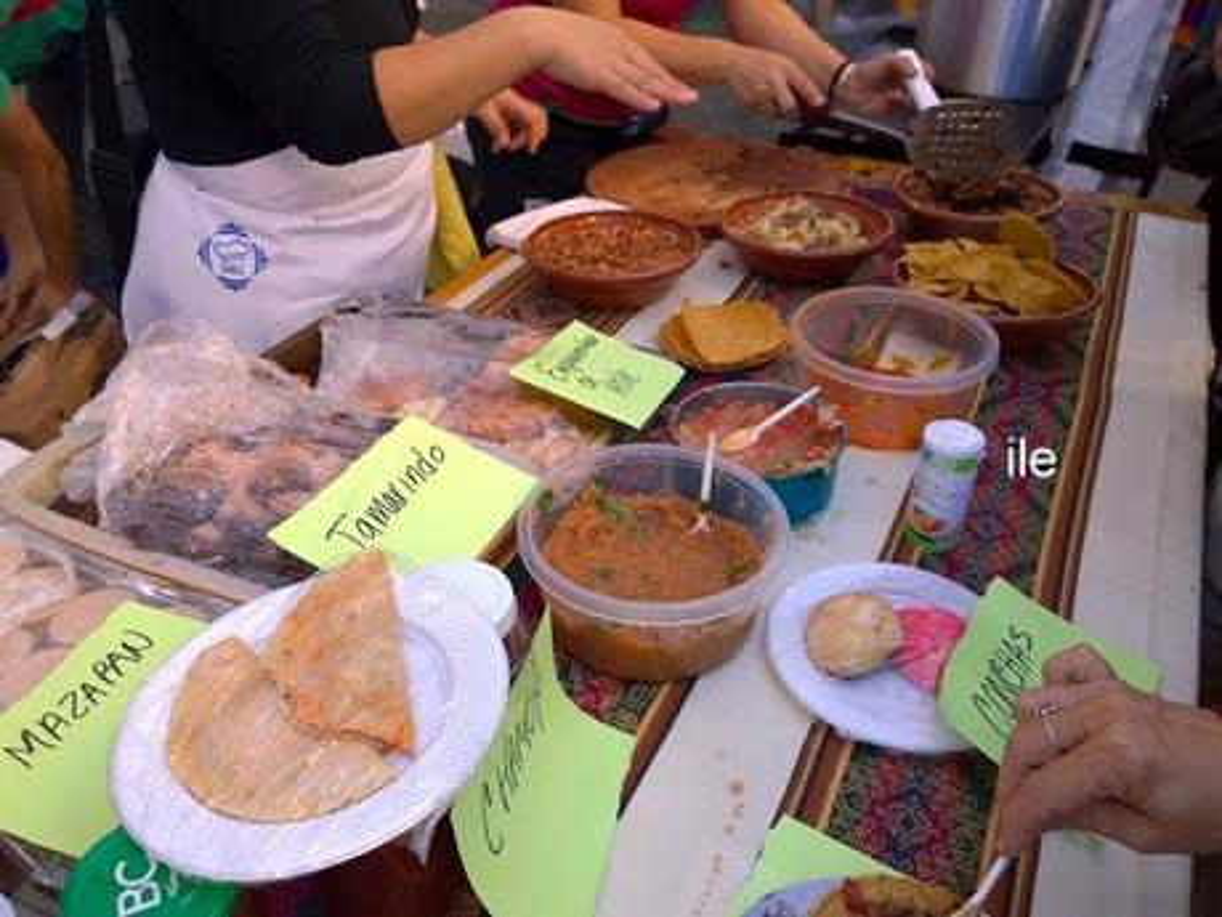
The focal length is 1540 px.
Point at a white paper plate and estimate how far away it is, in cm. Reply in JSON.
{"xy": [362, 825], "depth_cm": 88.8}
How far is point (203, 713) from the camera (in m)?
0.949
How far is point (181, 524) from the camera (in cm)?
118.7
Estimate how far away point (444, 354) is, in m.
1.448
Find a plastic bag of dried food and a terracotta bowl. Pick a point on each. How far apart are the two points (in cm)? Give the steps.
Plastic bag of dried food: pixel (211, 450), depth: about 123.6 cm
Terracotta bowl: pixel (1032, 325), depth: about 149.0 cm
Offset across the image: about 73.7 cm
Depth offset = 149.0 - 123.6 = 25.4 cm
Straight-line distance = sqrt(offset across the image^2 + depth offset^2) = sqrt(73.7^2 + 25.4^2) = 78.0 cm
